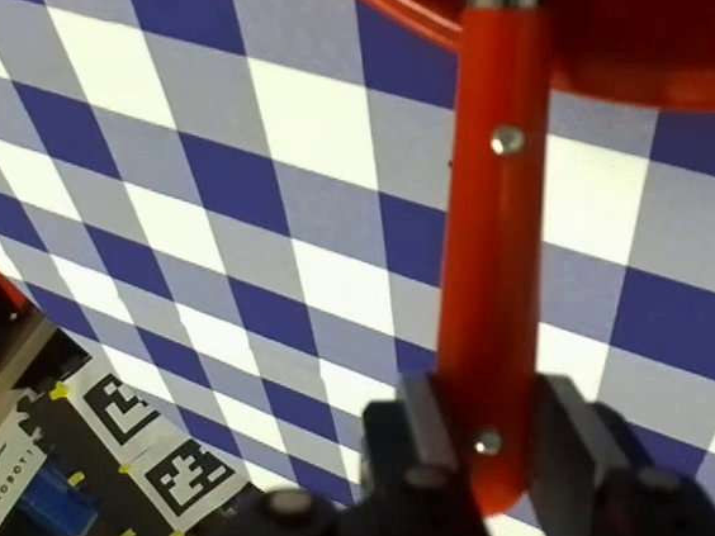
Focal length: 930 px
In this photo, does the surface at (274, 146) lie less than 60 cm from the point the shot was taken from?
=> yes
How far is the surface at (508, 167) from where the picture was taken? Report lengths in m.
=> It's about 0.156 m away.
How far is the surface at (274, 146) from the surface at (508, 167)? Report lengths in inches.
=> Close to 6.9 in.
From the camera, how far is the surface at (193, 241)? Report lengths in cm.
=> 39.9 cm, roughly.
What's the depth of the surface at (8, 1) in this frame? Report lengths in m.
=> The surface at (8, 1) sits about 0.330 m away.
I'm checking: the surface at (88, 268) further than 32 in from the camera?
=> no
